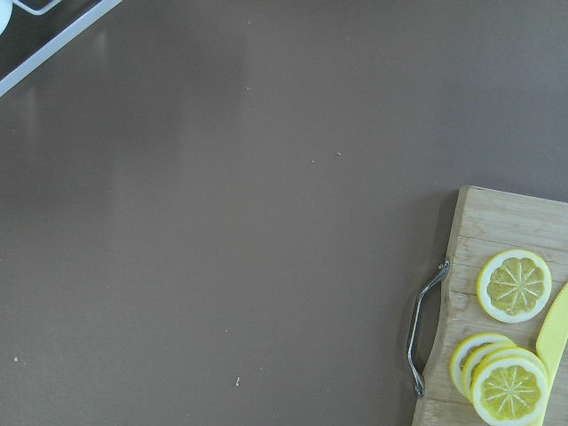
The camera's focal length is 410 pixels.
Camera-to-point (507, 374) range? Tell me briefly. Around 311 mm.
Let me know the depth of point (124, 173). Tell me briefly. About 334 mm from the camera.
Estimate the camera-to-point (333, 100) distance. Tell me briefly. It's 333 mm away.
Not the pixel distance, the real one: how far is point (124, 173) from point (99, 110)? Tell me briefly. Roughly 54 mm.
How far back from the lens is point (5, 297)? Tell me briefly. Estimated at 338 mm.
